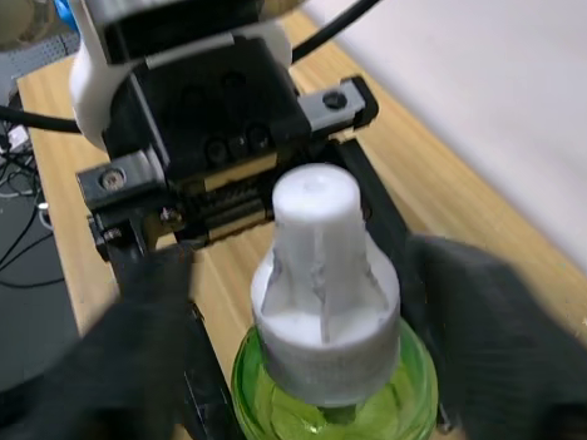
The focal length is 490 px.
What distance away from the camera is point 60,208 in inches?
15.16

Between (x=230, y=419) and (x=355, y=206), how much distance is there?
59 mm

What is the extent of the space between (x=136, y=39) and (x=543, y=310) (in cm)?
7.8

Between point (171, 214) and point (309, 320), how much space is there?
0.061 m

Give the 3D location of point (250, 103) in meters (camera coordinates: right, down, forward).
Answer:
(-0.010, -0.028, 0.115)

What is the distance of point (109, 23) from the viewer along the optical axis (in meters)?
0.074

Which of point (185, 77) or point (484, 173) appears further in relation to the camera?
point (484, 173)

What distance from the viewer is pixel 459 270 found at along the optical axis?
8.2 cm

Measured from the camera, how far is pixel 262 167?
0.401ft

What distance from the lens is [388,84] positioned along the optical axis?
1.515ft

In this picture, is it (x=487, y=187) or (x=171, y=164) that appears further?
(x=487, y=187)

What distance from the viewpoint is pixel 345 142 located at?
146 mm

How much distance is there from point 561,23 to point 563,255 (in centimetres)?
14.8

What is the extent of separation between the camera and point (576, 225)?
0.329 m

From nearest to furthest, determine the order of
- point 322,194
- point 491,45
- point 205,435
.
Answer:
point 322,194
point 205,435
point 491,45

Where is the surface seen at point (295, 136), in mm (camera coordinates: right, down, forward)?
(0, -20, 116)

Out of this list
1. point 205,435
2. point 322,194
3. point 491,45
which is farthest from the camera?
point 491,45

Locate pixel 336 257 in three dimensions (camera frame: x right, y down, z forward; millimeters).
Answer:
(7, 6, 77)

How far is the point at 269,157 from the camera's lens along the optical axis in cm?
11.8

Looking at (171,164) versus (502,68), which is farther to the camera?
(502,68)

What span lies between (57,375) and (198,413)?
50mm

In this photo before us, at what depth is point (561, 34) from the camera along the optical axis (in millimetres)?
269

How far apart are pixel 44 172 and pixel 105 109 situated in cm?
32.3
